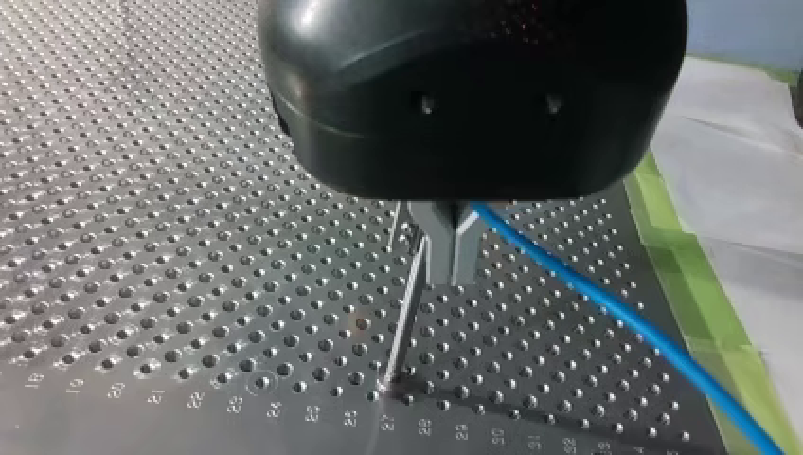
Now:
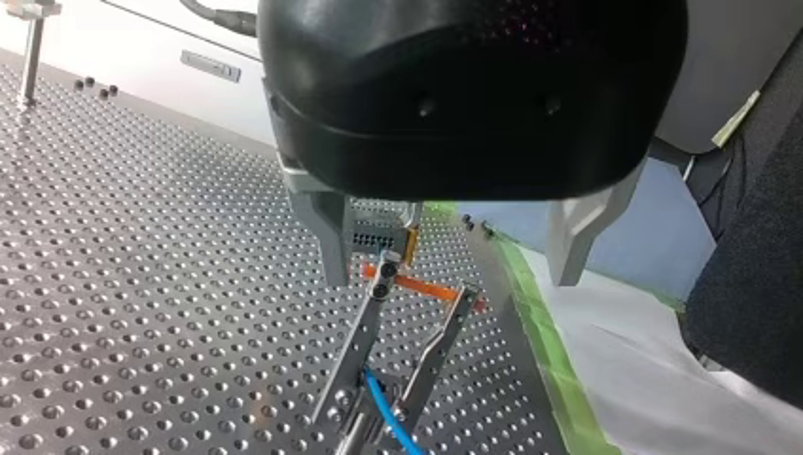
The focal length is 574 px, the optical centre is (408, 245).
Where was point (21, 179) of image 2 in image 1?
[138, 68]
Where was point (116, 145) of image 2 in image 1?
[205, 15]
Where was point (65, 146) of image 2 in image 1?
[163, 28]
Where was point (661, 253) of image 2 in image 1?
[780, 22]
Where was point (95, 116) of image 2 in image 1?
out of view
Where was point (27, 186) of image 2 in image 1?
[145, 74]
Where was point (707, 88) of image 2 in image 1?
out of view
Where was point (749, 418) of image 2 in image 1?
out of view
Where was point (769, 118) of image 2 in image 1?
out of view
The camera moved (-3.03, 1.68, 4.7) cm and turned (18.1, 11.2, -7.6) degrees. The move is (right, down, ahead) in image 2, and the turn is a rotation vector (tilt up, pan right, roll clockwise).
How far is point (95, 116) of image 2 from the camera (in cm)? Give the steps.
Match in image 1: out of view, so can't triangulate
Estimated depth ≈ 64.1 cm
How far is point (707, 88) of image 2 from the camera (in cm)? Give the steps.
Match in image 1: out of view, so can't triangulate
Estimated depth ≈ 124.4 cm
